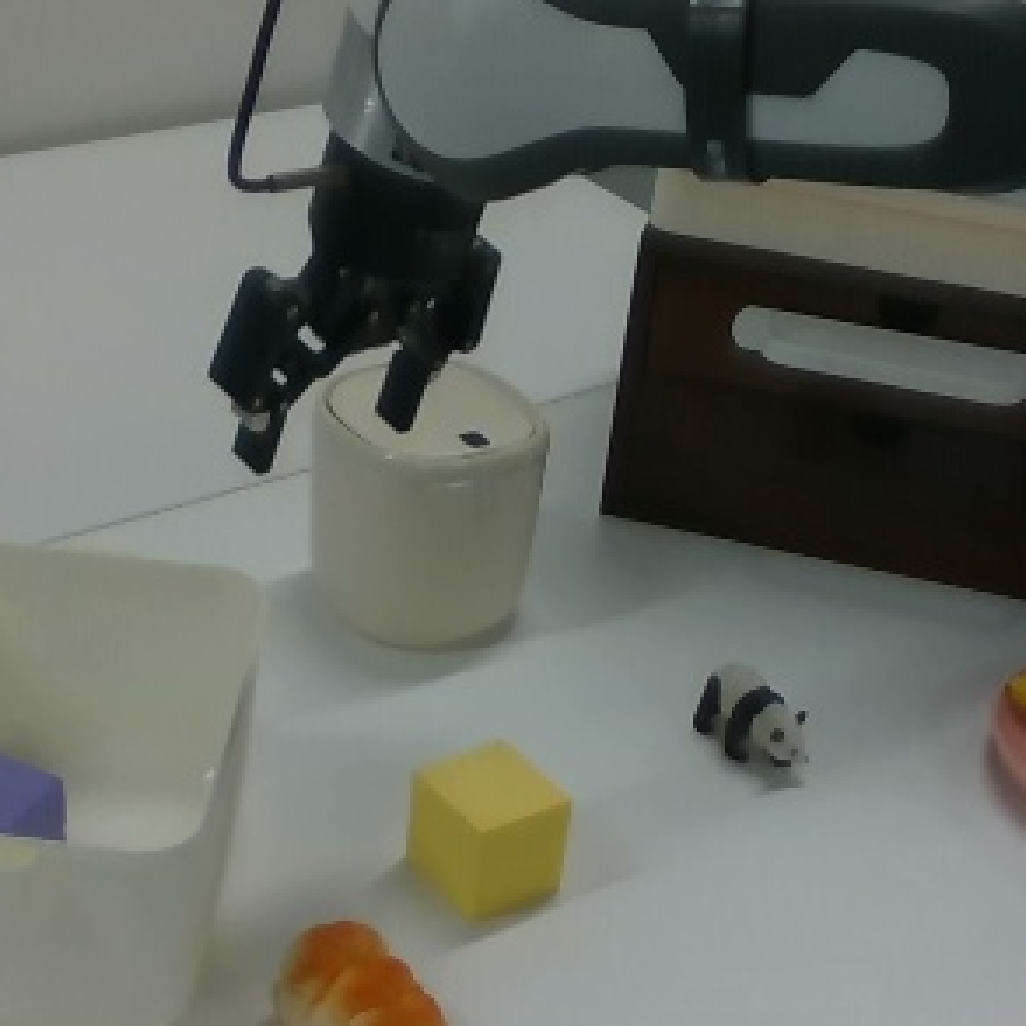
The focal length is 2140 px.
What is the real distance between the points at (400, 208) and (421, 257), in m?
0.03
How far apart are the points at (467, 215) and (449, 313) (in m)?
0.12
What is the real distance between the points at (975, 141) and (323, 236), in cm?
35.0
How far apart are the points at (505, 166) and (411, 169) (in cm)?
14.6
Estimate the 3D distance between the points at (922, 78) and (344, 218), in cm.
32.4
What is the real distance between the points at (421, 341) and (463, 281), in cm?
3.6
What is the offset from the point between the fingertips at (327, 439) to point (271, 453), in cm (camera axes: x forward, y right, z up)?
-4.2, -2.3, -1.0
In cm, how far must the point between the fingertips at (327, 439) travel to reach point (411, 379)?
5.1
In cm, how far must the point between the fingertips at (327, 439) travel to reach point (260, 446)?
5.3
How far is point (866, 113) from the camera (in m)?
0.67
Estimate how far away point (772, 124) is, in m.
0.69
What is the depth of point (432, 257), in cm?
92.5
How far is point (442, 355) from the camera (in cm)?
102.6
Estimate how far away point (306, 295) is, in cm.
93.6
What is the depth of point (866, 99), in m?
0.67
